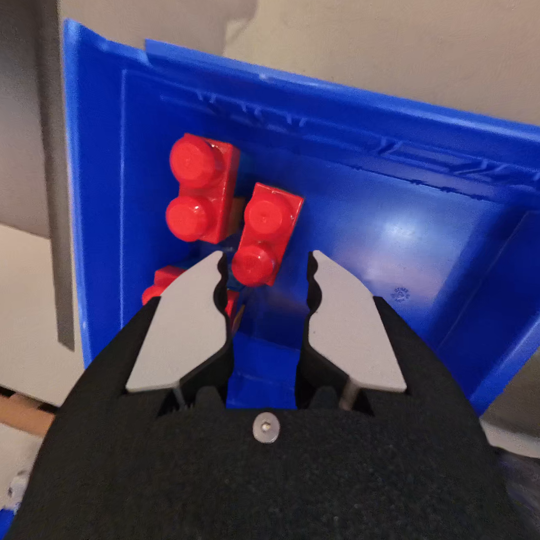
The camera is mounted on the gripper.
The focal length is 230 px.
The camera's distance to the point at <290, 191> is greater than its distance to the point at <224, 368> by 0.121 m.
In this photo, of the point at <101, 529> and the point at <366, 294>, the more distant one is the point at <366, 294>.
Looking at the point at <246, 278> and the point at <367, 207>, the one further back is the point at <367, 207>.
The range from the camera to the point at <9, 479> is 0.391 m.
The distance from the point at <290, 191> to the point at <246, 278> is 0.096 m.
